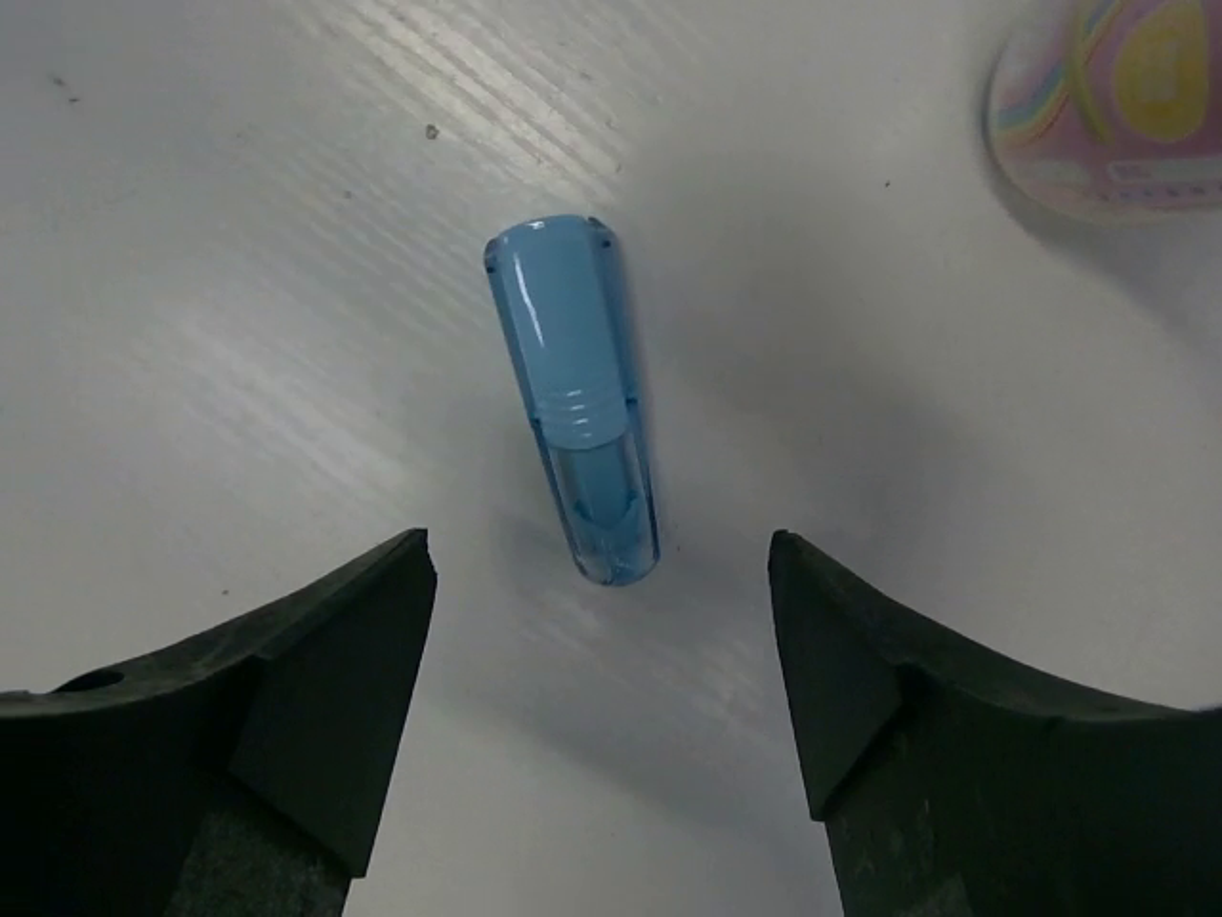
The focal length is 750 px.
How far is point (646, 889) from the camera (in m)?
0.217
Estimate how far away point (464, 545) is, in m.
0.186
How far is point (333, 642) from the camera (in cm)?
10.1
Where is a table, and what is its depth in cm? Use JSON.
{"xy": [230, 230], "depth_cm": 16.4}
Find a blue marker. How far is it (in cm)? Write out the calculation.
Pixel: (579, 381)
Edges: (541, 219), (643, 575)
Span in the image = √((643 - 541)² + (575 - 219)²) = 370 px
Real span ≈ 8.3 cm
Depth = focal length × real span / span in the image = 750 × 8.3 / 370 = 16.8 cm
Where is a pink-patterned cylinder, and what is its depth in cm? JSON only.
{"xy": [1117, 94], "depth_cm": 11.3}
